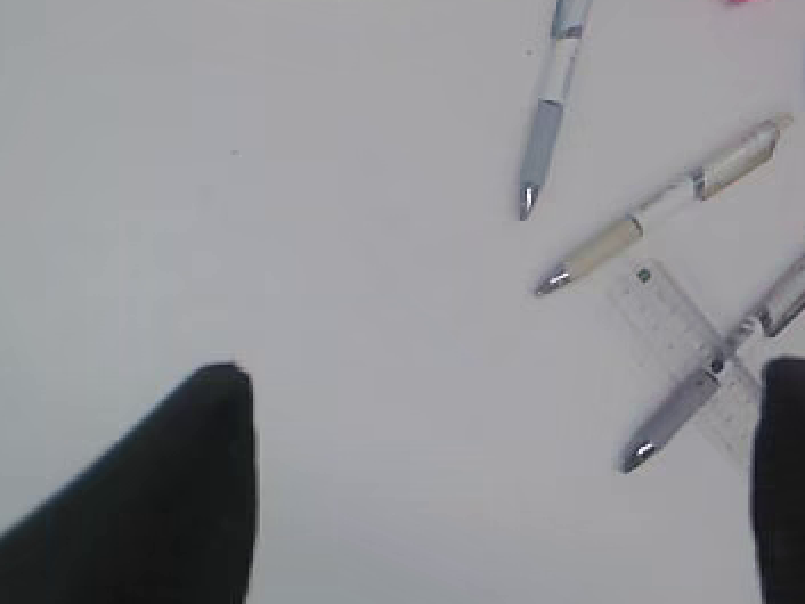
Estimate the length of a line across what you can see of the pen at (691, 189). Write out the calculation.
Physical span ~ 14.4 cm
Edge pixels: (535, 291), (788, 127)
Span in pixels = sqrt((788 - 535)**2 + (291 - 127)**2) = 302 px
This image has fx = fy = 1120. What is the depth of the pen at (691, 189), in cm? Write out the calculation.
Depth = focal length * physical span / span in pixels = 1120 * 14.4 / 302 = 53.4 cm
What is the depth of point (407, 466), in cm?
46.2
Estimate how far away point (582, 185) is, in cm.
50.5
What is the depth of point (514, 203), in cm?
49.9
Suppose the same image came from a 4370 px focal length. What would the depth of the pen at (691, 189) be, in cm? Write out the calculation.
Depth = focal length * physical span / span in pixels = 4370 * 14.4 / 302 = 208.4 cm
